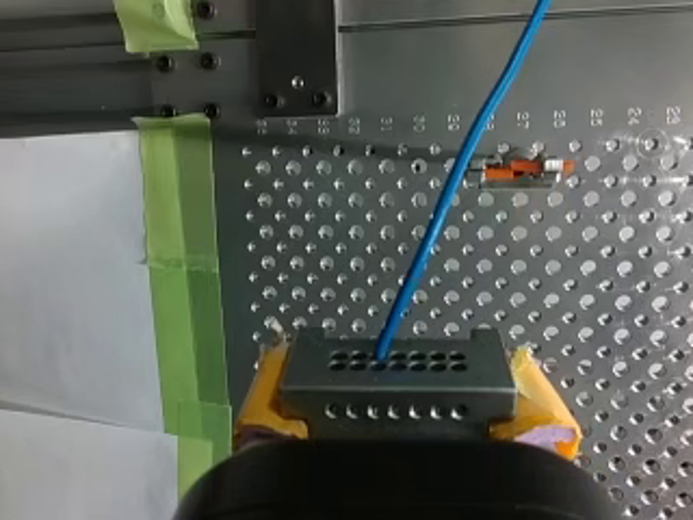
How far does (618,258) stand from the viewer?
369mm

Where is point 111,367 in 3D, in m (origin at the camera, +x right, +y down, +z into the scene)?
(-0.165, 0.076, 0.472)

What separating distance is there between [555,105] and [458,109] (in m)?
0.055

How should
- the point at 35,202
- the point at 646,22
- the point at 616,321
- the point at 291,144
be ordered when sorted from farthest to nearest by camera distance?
the point at 35,202 > the point at 291,144 > the point at 616,321 > the point at 646,22

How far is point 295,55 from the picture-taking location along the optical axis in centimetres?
39.6

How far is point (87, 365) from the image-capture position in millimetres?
477

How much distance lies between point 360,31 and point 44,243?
263 mm

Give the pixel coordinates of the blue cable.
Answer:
(436, 232)

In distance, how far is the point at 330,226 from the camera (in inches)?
16.22

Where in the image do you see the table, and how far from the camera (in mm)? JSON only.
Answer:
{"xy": [685, 326], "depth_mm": 365}

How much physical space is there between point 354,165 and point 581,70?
5.56 inches

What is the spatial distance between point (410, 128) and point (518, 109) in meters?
0.064

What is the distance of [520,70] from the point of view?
0.368m

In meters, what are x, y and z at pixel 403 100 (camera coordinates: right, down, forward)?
(0.034, -0.094, 0.388)

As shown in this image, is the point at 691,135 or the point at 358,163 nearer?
the point at 691,135

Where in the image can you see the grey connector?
(399, 367)

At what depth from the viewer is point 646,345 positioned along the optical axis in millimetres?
372

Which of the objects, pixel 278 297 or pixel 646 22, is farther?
pixel 278 297

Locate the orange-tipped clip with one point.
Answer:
(520, 170)

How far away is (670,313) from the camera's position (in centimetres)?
36.6

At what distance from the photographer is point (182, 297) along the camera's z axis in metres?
0.447
